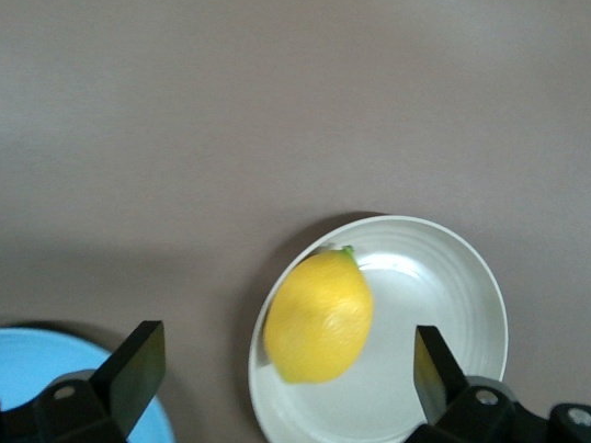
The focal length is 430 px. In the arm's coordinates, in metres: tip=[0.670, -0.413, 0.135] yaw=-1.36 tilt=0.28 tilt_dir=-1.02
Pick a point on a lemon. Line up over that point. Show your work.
Lemon: at (319, 317)
Spot straight below the gripper: (251, 275)
Gap right in the image: about 0.032 m
Gap up in the image: about -0.014 m
Image right, in the arm's axes = (cos(yaw), sin(yaw)) = (cos(-1.36), sin(-1.36)) = (0.209, -0.978)
Image up, in the arm's axes = (-sin(yaw), cos(yaw)) = (0.978, 0.209)
Move = gap right * image right + gap up * image up = 0.032 * (0.209, -0.978) + (-0.014) * (0.978, 0.209) = (-0.007, -0.034) m
Target = tip + move = (0.670, -0.413) + (-0.007, -0.034) = (0.663, -0.447) m
Length of the move = sqrt((-0.007)^2 + (-0.034)^2) = 0.035 m
Lined up before the move (within 0.02 m)? 0.035 >= 0.02, so no
